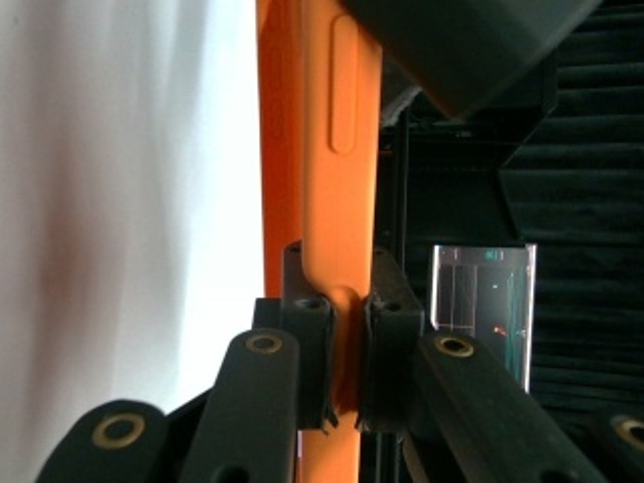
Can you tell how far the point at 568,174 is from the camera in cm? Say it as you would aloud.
one hundred eighty-one centimetres
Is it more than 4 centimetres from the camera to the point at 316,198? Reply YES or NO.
YES
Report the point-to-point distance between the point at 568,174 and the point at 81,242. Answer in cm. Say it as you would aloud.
two hundred centimetres
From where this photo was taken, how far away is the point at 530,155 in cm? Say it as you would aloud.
one hundred eighty-three centimetres
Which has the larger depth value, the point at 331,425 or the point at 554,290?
the point at 554,290
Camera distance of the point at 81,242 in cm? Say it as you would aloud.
thirteen centimetres
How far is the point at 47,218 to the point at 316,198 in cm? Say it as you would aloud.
nine centimetres
